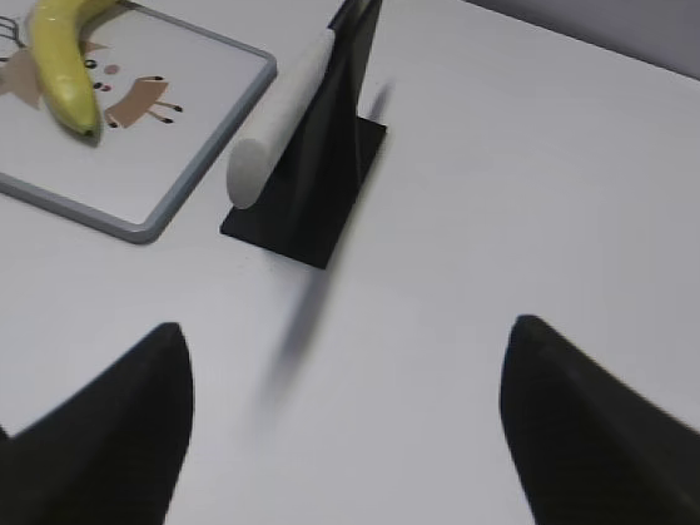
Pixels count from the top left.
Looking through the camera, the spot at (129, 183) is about 42.5 cm away.
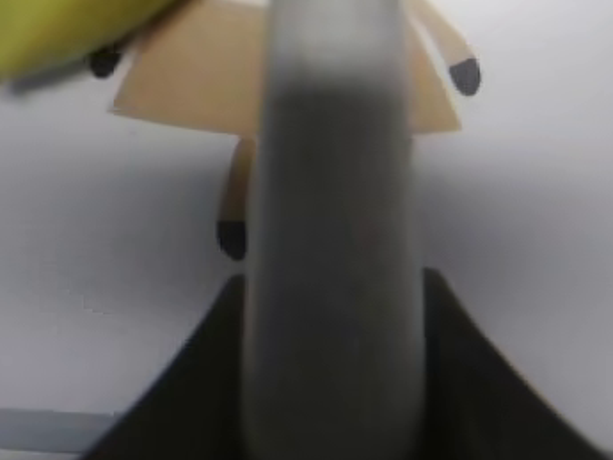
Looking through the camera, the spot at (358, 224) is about 9.7 cm away.
